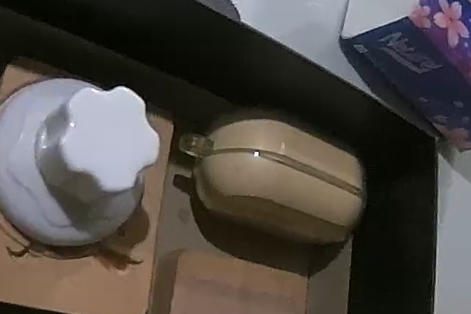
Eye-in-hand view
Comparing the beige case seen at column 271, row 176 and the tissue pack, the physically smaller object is the beige case.
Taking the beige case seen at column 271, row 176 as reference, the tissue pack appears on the right side in the photo.
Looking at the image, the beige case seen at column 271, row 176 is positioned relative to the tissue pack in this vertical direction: down.
